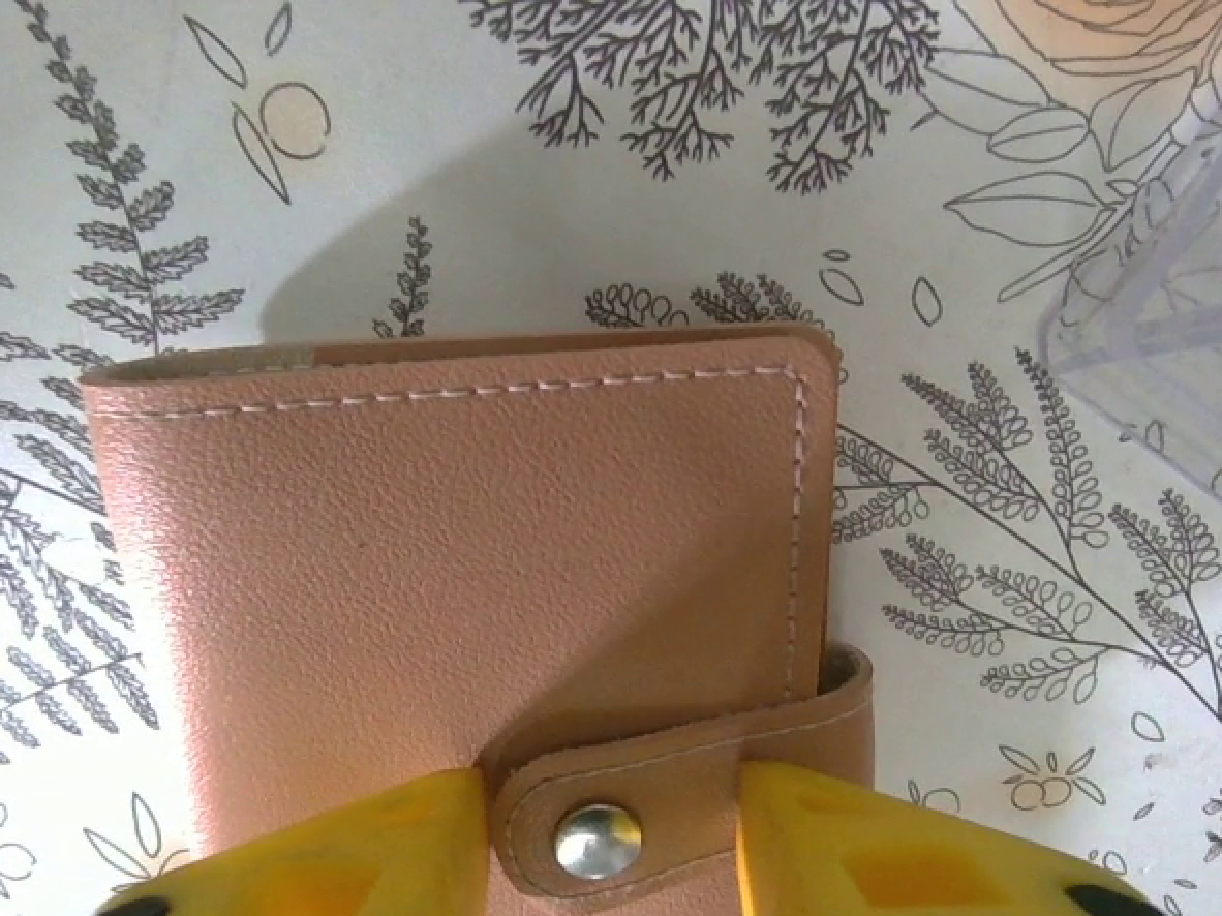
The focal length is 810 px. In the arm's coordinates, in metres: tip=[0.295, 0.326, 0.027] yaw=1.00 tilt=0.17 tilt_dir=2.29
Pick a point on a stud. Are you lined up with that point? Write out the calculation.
Stud: at (598, 840)
Where the gripper would land: (611, 803)
Gap right in the picture ≈ -0.002 m
Gap up in the picture ≈ 0.003 m
Picture right, in the arm's axes = (cos(yaw), sin(yaw)) = (cos(1.00), sin(1.00)) = (0.540, 0.841)
Picture up, in the arm's axes = (-sin(yaw), cos(yaw)) = (-0.841, 0.540)
Move = gap right * picture right + gap up * picture up = -0.002 * (0.540, 0.841) + 0.003 * (-0.841, 0.540) = (-0.004, 0.000) m
Goal = tip + move = (0.295, 0.326) + (-0.004, 0.000) = (0.291, 0.326) m
Distance to move = sqrt((-0.004)^2 + 0.000^2) = 0.004 m
Lined up (within 0.02 m)? 0.004 < 0.02, so yes
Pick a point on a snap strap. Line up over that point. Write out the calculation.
Snap strap: at (720, 755)
Where the gripper would land: (611, 803)
Gap right in the picture ≈ 0.012 m
Gap up in the picture ≈ 0.010 m
Picture right, in the arm's axes = (cos(yaw), sin(yaw)) = (cos(1.00), sin(1.00)) = (0.540, 0.841)
Picture up, in the arm's axes = (-sin(yaw), cos(yaw)) = (-0.841, 0.540)
Move = gap right * picture right + gap up * picture up = 0.012 * (0.540, 0.841) + 0.010 * (-0.841, 0.540) = (-0.002, 0.015) m
Goal = tip + move = (0.295, 0.326) + (-0.002, 0.015) = (0.293, 0.341) m
Distance to move = sqrt((-0.002)^2 + 0.015^2) = 0.015 m
Already lined up (within 0.02 m)? 0.015 < 0.02, so yes
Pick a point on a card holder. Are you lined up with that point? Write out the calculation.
Card holder: at (451, 559)
Where the gripper would land: (611, 803)
Gap right in the picture ≈ -0.015 m
Gap up in the picture ≈ 0.033 m
Picture right, in the arm's axes = (cos(yaw), sin(yaw)) = (cos(1.00), sin(1.00)) = (0.540, 0.841)
Picture up, in the arm's axes = (-sin(yaw), cos(yaw)) = (-0.841, 0.540)
Move = gap right * picture right + gap up * picture up = -0.015 * (0.540, 0.841) + 0.033 * (-0.841, 0.540) = (-0.036, 0.005) m
Goal = tip + move = (0.295, 0.326) + (-0.036, 0.005) = (0.259, 0.331) m
Distance to move = sqrt((-0.036)^2 + 0.005^2) = 0.036 m
Lined up (within 0.02 m)? 0.036 >= 0.02, so no
